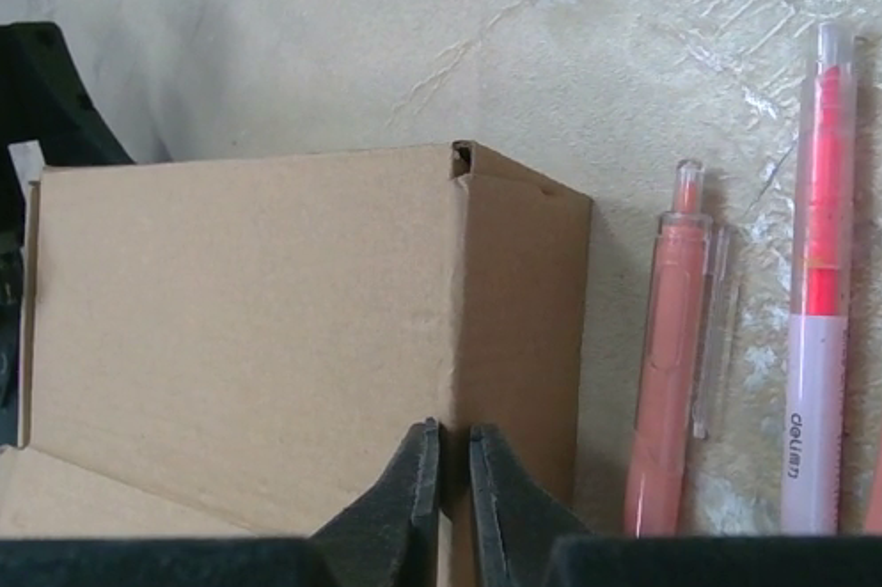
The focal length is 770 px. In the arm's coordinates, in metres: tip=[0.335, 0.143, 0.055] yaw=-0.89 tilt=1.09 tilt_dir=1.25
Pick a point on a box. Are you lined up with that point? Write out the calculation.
Box: pixel (290, 304)
Going straight down, the gripper lands at: (529, 409)
Error right in the image ≈ -0.046 m
Error up in the image ≈ 0.023 m
Image right, in the arm's axes = (cos(yaw), sin(yaw)) = (cos(-0.89), sin(-0.89)) = (0.629, -0.777)
Image up, in the arm's axes = (-sin(yaw), cos(yaw)) = (0.777, 0.629)
Move = error right * image right + error up * image up = -0.046 * (0.629, -0.777) + 0.023 * (0.777, 0.629) = (-0.011, 0.050) m
New position = tip + move = (0.335, 0.143) + (-0.011, 0.050) = (0.324, 0.193) m
Distance to move = sqrt((-0.011)^2 + 0.050^2) = 0.051 m
Lined up (within 0.02 m)? 0.051 >= 0.02, so no
